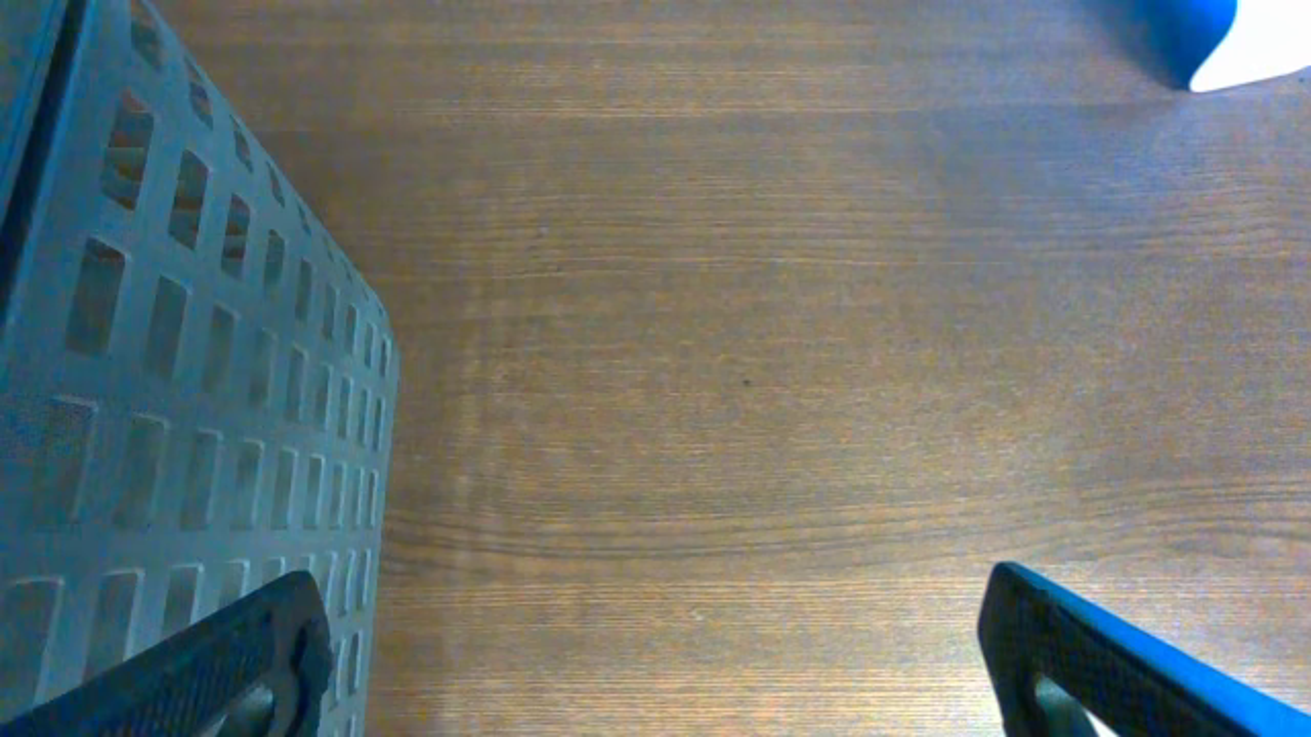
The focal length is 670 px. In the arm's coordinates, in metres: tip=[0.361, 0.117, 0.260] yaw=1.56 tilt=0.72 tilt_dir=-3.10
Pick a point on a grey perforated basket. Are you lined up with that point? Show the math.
Grey perforated basket: pixel (197, 349)
Where the gripper would land if lowered vertically: (678, 564)
Gap right in the image ≈ -0.131 m
Gap up in the image ≈ 0.060 m
Image right, in the arm's axes = (cos(yaw), sin(yaw)) = (cos(1.56), sin(1.56)) = (0.011, 1.000)
Image up, in the arm's axes = (-sin(yaw), cos(yaw)) = (-1.000, 0.011)
Move = gap right * image right + gap up * image up = -0.131 * (0.011, 1.000) + 0.060 * (-1.000, 0.011) = (-0.061, -0.130) m
Target = tip + move = (0.361, 0.117) + (-0.061, -0.130) = (0.300, -0.013) m
Distance to move = sqrt((-0.061)^2 + (-0.130)^2) = 0.144 m
Lined up (within 0.02 m)? 0.144 >= 0.02, so no
